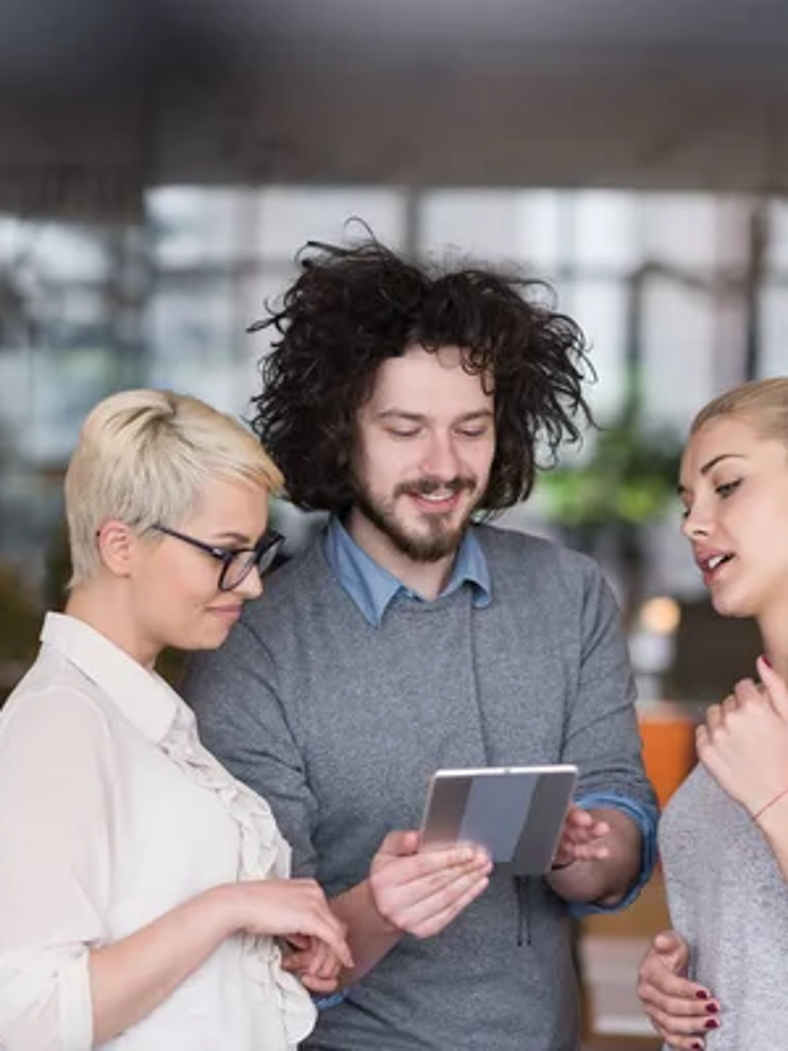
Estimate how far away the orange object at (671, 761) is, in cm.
614.8
